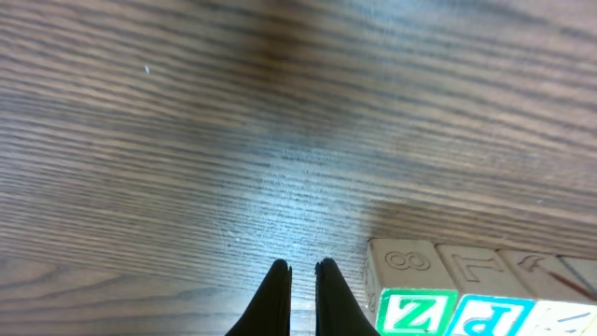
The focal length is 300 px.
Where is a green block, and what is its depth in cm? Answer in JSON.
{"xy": [415, 309], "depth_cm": 12.2}
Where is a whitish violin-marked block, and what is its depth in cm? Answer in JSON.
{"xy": [409, 284], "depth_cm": 11.9}
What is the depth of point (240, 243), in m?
0.148
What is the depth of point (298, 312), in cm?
16.9
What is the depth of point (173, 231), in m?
0.146
